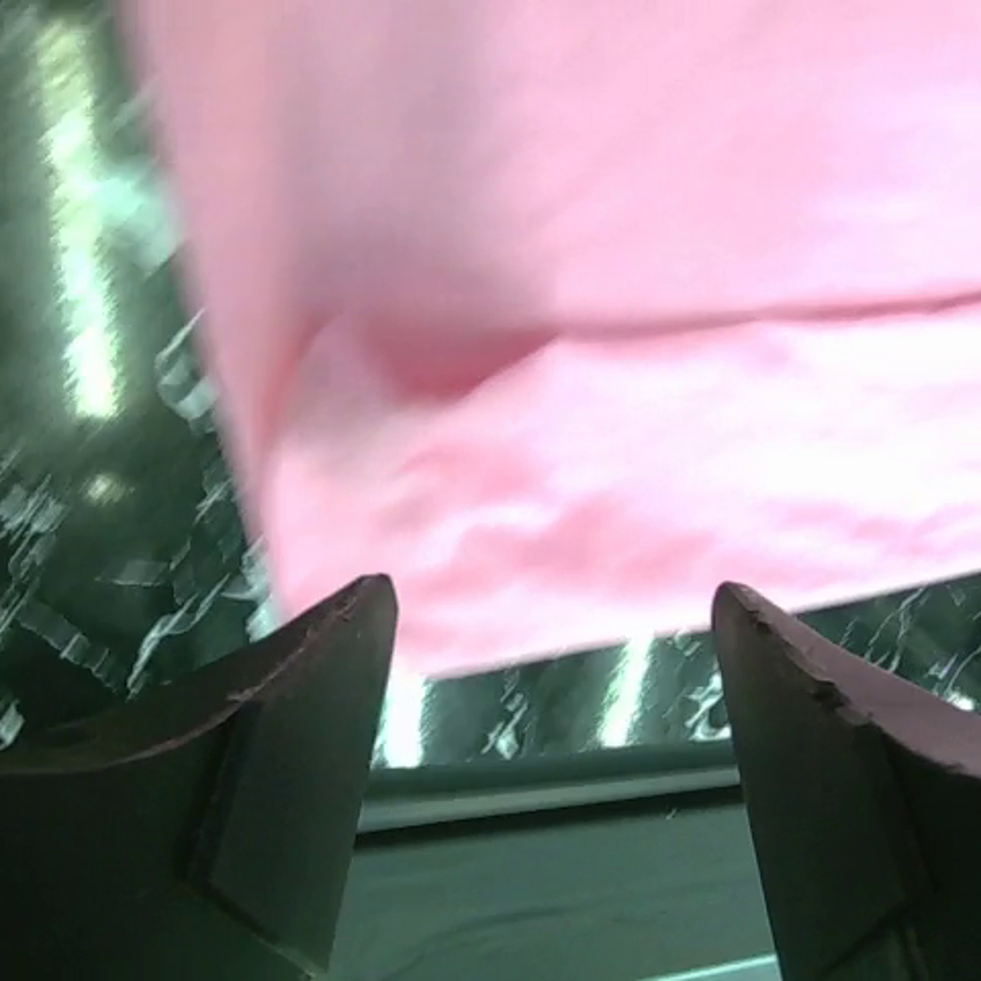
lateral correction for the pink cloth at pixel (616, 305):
right
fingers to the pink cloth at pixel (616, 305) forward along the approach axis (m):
0.090
